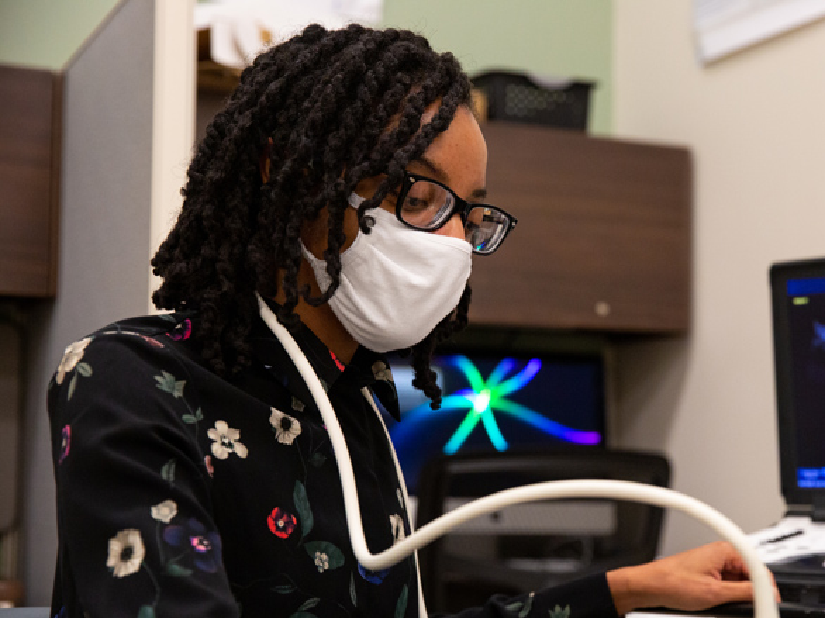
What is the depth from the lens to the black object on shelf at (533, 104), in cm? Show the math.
Edge pixels: (472, 86), (590, 100)
True span across the line of sight ≈ 27.3 cm
Apparent span = √((590 - 472)² + (100 - 86)²) = 119 px
Focal length ≈ 1120 px
Depth = focal length · true span / apparent span = 1120 · 27.3 / 119 = 256.9 cm
